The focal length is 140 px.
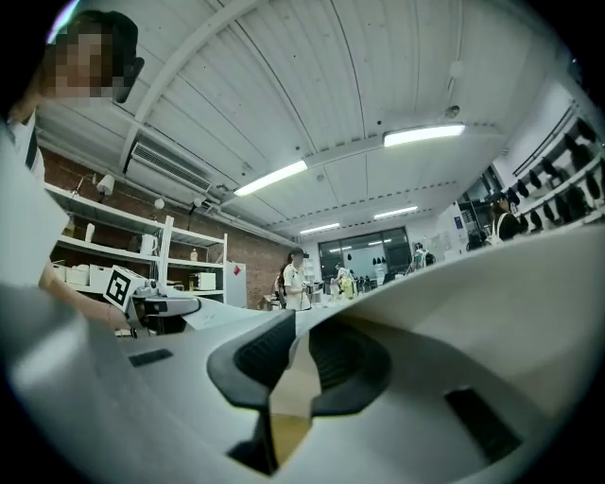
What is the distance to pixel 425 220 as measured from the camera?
381.6 centimetres

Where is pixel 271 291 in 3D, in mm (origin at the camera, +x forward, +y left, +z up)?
(4279, 976, -1651)

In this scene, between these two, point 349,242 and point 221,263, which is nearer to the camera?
point 221,263

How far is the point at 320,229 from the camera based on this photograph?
444.8cm

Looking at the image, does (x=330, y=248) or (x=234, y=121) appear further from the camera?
(x=330, y=248)

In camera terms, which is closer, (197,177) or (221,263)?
(197,177)

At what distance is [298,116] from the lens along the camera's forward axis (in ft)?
4.457

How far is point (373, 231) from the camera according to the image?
14.342 ft

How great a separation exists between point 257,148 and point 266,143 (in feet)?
0.512

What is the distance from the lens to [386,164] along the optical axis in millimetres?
2178

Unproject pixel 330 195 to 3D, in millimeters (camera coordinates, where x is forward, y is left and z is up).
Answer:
(3121, -627, 1004)

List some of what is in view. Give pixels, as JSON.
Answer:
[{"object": "cloth", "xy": [473, 285]}]

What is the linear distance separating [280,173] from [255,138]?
58.1 centimetres

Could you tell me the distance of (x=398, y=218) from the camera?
4.167m

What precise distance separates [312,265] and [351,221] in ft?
6.300

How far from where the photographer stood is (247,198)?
115.18 inches

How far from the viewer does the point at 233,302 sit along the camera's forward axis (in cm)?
224.9

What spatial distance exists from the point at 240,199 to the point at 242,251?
134.7cm
